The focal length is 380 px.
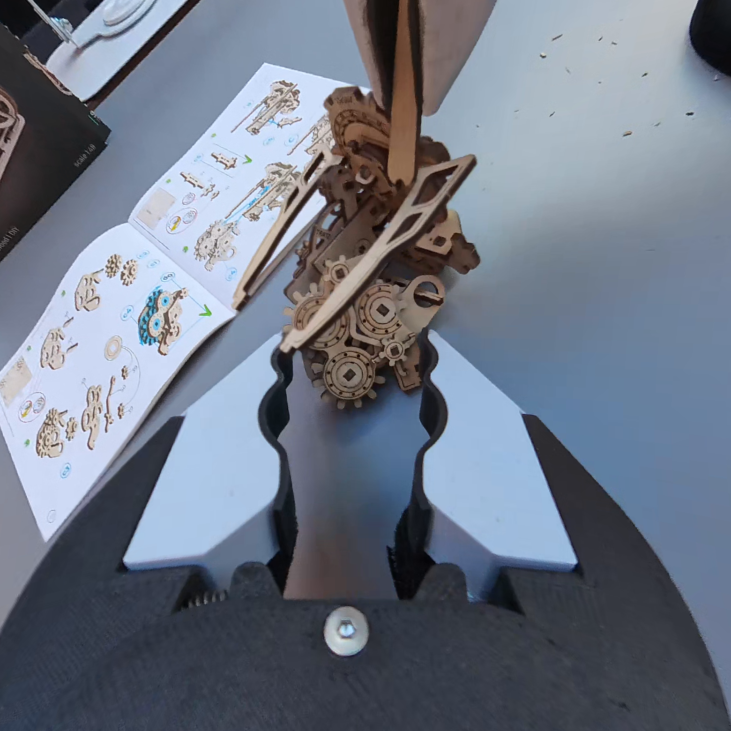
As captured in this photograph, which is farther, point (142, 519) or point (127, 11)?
point (127, 11)

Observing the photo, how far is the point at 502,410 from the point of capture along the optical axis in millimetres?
94

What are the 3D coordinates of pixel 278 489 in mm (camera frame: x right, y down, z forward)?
(-17, 25, 74)

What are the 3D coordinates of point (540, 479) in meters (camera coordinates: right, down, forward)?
(0.035, 0.023, 0.076)

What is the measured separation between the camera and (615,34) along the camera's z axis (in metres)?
0.18

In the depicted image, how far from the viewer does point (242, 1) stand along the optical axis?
0.32 m

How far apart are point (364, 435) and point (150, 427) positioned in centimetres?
11.9

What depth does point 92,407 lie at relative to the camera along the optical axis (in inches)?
8.26

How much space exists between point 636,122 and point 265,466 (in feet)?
0.65

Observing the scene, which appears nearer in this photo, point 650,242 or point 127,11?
point 650,242

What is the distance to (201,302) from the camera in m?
0.21

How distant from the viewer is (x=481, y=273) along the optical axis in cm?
16.1

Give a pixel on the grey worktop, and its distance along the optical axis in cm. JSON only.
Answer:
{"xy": [638, 307], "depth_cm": 13.6}

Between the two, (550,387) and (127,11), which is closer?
(550,387)

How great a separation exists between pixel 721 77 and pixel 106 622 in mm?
257

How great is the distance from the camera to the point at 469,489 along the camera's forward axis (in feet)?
0.24

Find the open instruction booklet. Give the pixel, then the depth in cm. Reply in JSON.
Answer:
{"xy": [112, 356], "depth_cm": 21.4}

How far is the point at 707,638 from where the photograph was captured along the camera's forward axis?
10.2 cm

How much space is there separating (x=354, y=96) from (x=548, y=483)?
118mm

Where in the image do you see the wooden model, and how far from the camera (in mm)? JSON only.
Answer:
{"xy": [366, 283], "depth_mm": 111}
